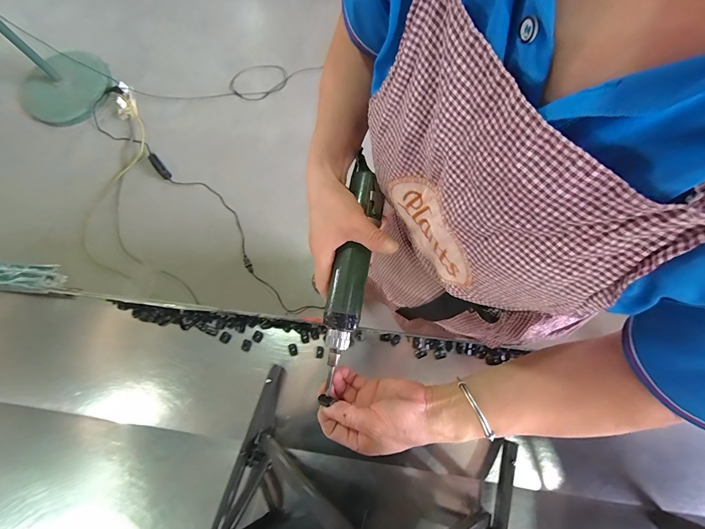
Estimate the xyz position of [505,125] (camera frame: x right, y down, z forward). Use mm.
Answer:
(86, -78, 185)

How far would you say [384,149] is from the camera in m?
0.289

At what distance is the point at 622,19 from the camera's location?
0.142 meters

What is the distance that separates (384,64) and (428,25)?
5.5 centimetres

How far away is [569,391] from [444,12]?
322mm

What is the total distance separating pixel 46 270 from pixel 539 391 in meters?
0.757

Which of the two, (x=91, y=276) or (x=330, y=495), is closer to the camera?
(x=330, y=495)

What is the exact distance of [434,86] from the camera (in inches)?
9.04

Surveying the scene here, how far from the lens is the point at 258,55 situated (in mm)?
1720

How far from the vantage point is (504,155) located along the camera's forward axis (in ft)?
0.631

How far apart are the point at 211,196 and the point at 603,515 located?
5.013 ft

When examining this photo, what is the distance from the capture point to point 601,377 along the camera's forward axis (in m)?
0.296

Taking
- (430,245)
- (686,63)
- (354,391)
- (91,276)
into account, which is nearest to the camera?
(686,63)

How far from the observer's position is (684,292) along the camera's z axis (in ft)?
0.578

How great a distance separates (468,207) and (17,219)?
1.880 meters

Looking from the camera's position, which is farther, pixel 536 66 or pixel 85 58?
pixel 85 58

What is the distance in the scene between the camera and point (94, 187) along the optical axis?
1473mm

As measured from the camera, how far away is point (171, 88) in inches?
61.22

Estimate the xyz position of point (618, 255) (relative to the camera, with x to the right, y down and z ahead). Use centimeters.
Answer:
(14.8, -0.5, 18.3)

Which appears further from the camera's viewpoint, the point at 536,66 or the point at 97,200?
the point at 97,200

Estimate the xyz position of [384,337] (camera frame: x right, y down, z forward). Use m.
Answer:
(0.053, 0.122, 0.546)

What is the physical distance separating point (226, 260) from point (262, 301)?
24.2cm

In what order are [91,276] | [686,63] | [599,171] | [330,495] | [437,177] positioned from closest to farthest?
[686,63], [599,171], [437,177], [330,495], [91,276]
